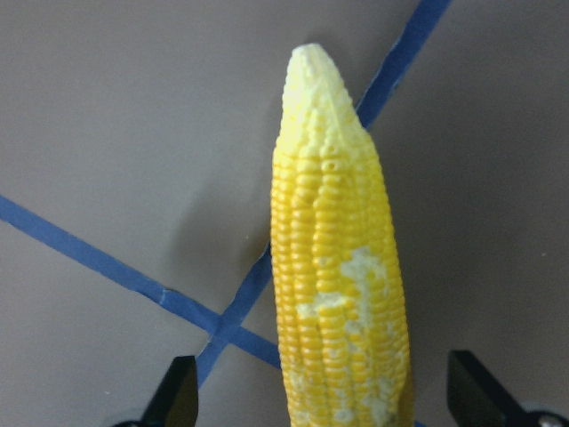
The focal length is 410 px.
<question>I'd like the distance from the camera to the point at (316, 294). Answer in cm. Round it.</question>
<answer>The point at (316, 294) sits about 14 cm away.</answer>
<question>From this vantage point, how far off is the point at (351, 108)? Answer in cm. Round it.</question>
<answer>Around 14 cm.</answer>
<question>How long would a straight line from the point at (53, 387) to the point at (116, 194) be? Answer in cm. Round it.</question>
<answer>My estimate is 10 cm.</answer>
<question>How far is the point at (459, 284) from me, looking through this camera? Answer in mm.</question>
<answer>Depth: 185 mm.</answer>
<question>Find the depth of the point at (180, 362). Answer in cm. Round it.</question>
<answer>14 cm.</answer>
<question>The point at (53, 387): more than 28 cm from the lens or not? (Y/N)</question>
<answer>N</answer>
